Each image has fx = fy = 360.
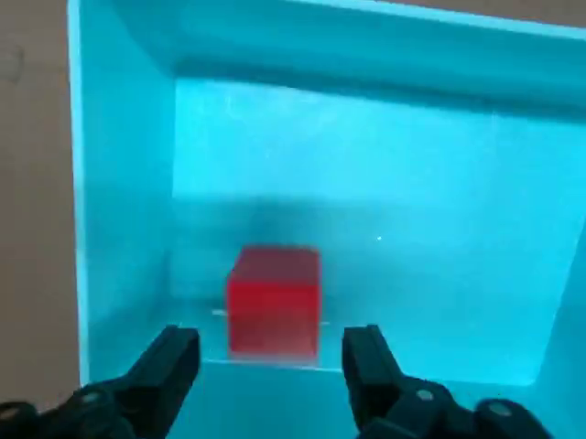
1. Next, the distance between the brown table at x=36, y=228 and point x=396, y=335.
Approx. 27.5 centimetres.
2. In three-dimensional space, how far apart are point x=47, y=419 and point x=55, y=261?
Approx. 20.3 centimetres.
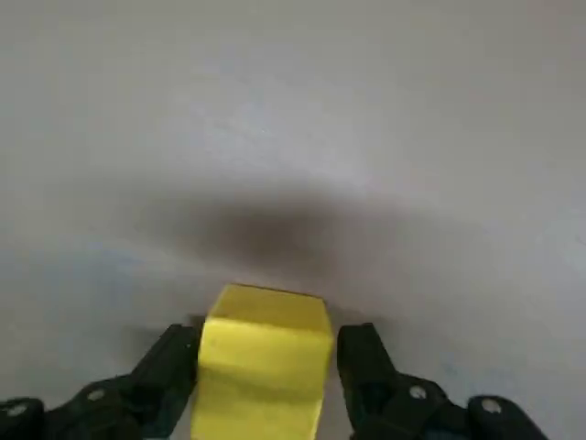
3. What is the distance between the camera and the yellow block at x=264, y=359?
Approx. 13.0 centimetres.
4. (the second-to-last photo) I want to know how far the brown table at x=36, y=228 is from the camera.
Approx. 24.7 centimetres.
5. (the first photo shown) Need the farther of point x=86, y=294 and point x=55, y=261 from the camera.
Point x=55, y=261.
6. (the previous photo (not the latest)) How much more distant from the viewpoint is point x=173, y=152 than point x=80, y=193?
Approx. 8.5 centimetres.
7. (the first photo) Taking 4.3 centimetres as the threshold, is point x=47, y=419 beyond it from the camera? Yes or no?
Yes.
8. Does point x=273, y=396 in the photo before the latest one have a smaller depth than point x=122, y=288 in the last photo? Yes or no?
No.
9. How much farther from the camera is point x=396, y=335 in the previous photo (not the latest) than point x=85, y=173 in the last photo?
10.7 centimetres.
